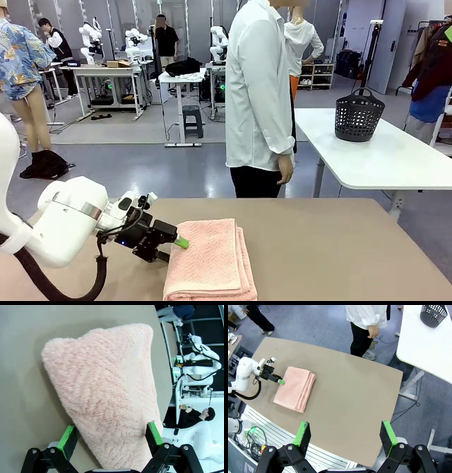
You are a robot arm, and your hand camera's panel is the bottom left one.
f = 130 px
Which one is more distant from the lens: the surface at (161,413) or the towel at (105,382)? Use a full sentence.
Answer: Of the surface at (161,413) and the towel at (105,382), the one sitting further away is the surface at (161,413).
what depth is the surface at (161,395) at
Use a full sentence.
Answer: The distance from the camera to the surface at (161,395) is 49.0 cm.
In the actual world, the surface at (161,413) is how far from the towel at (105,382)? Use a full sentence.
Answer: The segment joining the surface at (161,413) and the towel at (105,382) has a length of 43.8 cm.
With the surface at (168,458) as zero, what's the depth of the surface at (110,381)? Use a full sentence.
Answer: Taking the surface at (168,458) as the reference, the surface at (110,381) is farther away by 3.1 cm.
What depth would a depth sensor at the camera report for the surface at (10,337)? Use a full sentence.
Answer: The surface at (10,337) has a depth from the camera of 8.4 cm.
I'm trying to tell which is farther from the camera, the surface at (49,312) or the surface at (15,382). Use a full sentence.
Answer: Depth comparison of the surface at (49,312) and the surface at (15,382): the farther is the surface at (49,312).
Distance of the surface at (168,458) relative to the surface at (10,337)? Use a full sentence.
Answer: The actual distance between the surface at (10,337) and the surface at (168,458) is close to 17.6 cm.
